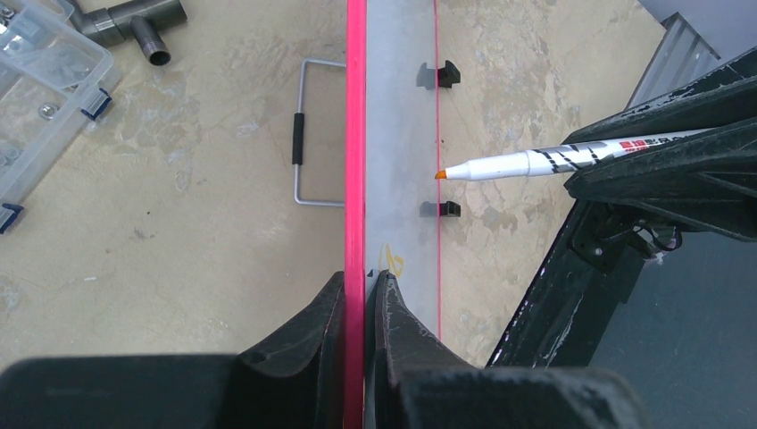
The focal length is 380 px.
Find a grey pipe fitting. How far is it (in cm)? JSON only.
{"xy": [135, 21], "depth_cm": 33.7}
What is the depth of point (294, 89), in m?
0.39
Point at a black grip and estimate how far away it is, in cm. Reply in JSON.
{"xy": [299, 147], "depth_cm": 38.6}
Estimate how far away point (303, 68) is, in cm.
39.7
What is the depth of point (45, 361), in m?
0.04
